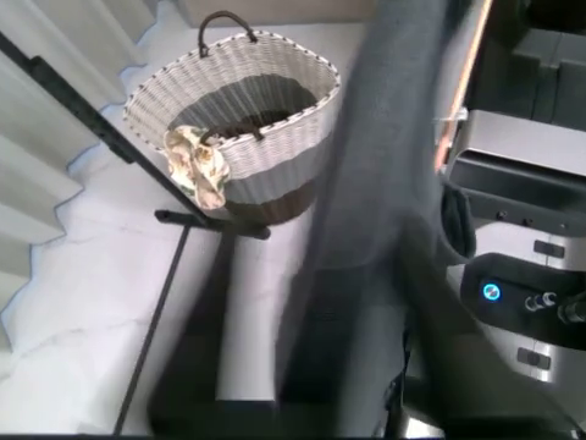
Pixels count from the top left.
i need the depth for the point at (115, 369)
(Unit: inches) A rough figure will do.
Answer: 46 inches.
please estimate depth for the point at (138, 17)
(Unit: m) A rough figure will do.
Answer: 1.64 metres.
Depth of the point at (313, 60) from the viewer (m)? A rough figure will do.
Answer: 0.90 metres.
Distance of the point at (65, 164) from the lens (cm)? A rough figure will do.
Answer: 144 centimetres.
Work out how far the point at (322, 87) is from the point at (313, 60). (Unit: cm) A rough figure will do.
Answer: 7 centimetres.
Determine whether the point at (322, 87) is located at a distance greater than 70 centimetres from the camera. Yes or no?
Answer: Yes.
